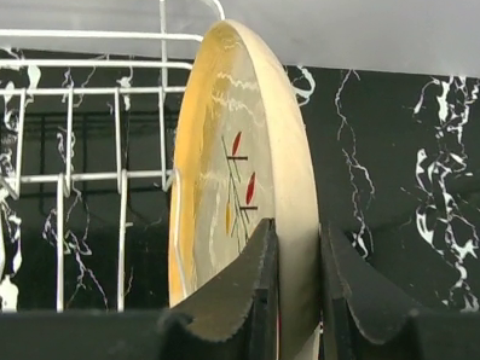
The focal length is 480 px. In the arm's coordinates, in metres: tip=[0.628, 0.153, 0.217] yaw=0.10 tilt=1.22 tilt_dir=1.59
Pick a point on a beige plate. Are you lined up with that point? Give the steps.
Beige plate: at (221, 134)
Spot straight below the gripper: (300, 232)
Error right in the picture ≈ -0.024 m
Error up in the picture ≈ 0.068 m
Picture right, in the arm's axes = (cos(yaw), sin(yaw)) = (cos(0.10), sin(0.10)) = (0.995, 0.100)
Picture up, in the arm's axes = (-sin(yaw), cos(yaw)) = (-0.100, 0.995)
Move = error right * picture right + error up * picture up = -0.024 * (0.995, 0.100) + 0.068 * (-0.100, 0.995) = (-0.031, 0.065) m
New position = tip + move = (0.628, 0.153) + (-0.031, 0.065) = (0.597, 0.218) m
Length of the move = sqrt((-0.031)^2 + 0.065^2) = 0.072 m
Lined up (within 0.02 m)? 0.072 >= 0.02, so no
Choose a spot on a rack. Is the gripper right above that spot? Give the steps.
Rack: at (6, 186)
Spot straight below the gripper: (300, 232)
Error right in the picture ≈ -0.159 m
Error up in the picture ≈ 0.063 m
Picture right, in the arm's axes = (cos(yaw), sin(yaw)) = (cos(0.10), sin(0.10)) = (0.995, 0.100)
Picture up, in the arm's axes = (-sin(yaw), cos(yaw)) = (-0.100, 0.995)
Move = error right * picture right + error up * picture up = -0.159 * (0.995, 0.100) + 0.063 * (-0.100, 0.995) = (-0.165, 0.047) m
New position = tip + move = (0.628, 0.153) + (-0.165, 0.047) = (0.463, 0.200) m
Length of the move = sqrt((-0.165)^2 + 0.047^2) = 0.172 m
Lined up (within 0.02 m)? 0.172 >= 0.02, so no
